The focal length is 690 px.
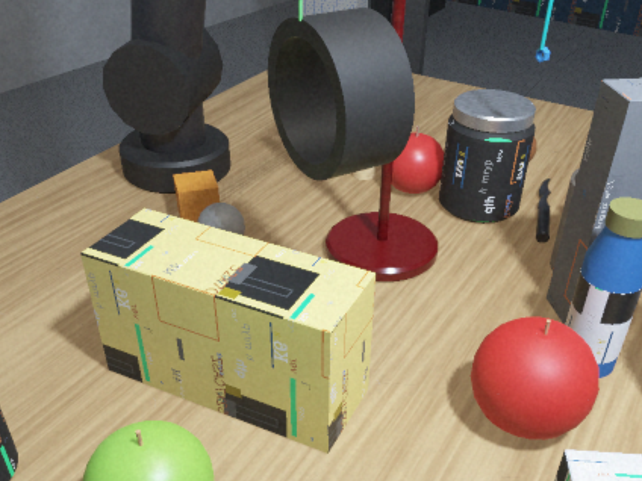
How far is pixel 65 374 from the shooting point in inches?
19.64

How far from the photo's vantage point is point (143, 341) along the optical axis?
1.525 ft

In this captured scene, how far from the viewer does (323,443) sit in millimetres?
433

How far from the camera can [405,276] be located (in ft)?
1.954

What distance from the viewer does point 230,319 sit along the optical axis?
1.359 ft

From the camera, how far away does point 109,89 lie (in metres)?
0.687

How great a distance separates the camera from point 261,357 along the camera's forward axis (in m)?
0.419

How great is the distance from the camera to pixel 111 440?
367 mm

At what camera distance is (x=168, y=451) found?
359 millimetres
